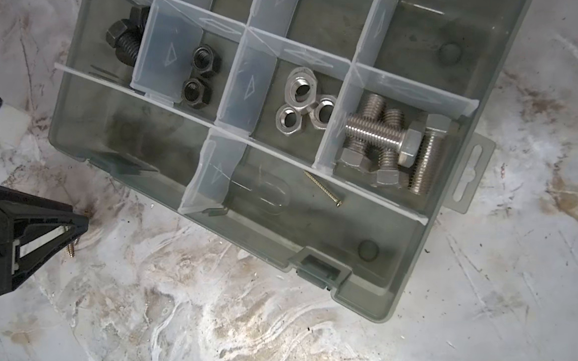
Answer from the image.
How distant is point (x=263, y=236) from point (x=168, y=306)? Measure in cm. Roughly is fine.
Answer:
12 cm
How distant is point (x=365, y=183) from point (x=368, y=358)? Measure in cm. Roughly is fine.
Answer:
13 cm
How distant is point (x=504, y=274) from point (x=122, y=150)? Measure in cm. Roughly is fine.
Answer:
33 cm
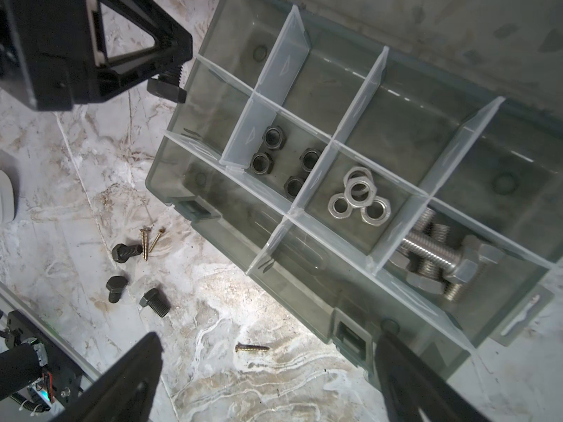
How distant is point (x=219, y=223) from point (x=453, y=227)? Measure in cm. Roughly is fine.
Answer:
22 cm
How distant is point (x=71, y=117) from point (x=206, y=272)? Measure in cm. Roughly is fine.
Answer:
31 cm
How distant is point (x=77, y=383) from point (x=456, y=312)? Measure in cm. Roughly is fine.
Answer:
53 cm
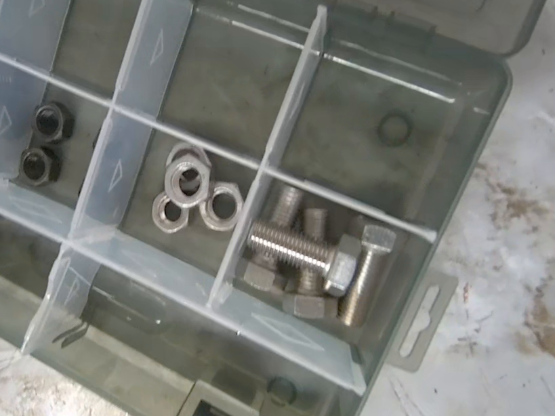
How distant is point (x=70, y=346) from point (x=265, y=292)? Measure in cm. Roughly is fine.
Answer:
11 cm
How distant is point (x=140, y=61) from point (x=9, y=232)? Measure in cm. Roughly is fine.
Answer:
14 cm
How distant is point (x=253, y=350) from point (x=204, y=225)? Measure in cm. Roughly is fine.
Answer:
7 cm
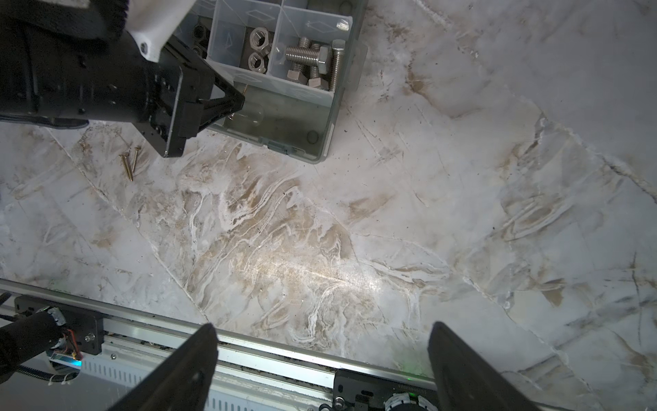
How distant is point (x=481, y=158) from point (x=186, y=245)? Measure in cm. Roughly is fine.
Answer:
41 cm
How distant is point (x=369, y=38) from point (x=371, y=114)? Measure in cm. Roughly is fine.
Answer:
8 cm
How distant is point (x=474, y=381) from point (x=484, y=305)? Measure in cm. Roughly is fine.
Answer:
25 cm
